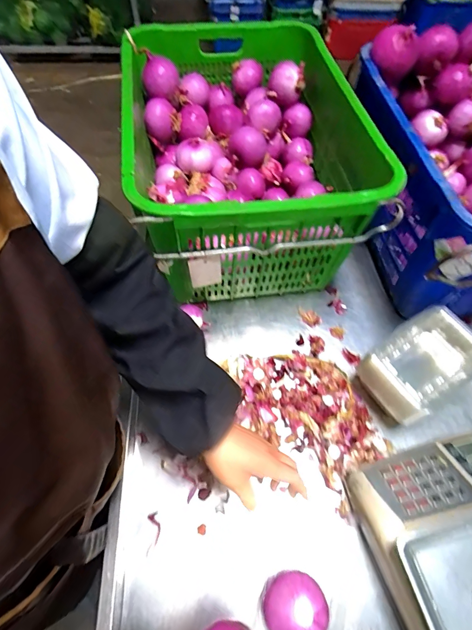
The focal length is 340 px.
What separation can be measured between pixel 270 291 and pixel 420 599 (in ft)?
1.713

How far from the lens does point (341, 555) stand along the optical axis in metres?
0.513

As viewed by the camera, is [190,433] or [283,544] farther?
[283,544]

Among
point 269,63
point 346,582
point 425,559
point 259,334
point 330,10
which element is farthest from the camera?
point 330,10

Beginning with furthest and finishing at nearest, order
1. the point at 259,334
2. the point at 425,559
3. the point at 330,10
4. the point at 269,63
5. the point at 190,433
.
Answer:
the point at 330,10 → the point at 269,63 → the point at 259,334 → the point at 425,559 → the point at 190,433

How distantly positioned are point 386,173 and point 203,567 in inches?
26.10

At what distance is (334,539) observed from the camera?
1.719 ft

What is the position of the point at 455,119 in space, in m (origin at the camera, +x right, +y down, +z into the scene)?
(0.476, -0.423, 0.737)

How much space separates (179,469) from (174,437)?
22.9 centimetres

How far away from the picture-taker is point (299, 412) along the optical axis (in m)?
0.597

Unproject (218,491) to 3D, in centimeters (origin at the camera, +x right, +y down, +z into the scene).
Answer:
(-2.7, 27.8, 53.7)

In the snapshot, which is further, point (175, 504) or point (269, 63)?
point (269, 63)

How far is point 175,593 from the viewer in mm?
474

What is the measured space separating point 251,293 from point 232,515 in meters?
0.404

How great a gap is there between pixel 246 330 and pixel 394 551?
0.415 m

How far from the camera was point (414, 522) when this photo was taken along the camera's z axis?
461mm

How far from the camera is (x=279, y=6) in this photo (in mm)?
1954

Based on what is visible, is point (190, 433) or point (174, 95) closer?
point (190, 433)

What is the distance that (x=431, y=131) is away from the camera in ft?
2.448

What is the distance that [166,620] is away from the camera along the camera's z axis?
458 mm

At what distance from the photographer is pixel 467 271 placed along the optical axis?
1.796ft

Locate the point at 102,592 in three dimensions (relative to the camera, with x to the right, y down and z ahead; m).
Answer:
(-0.177, 0.367, 0.450)

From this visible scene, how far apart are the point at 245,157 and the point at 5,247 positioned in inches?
24.56
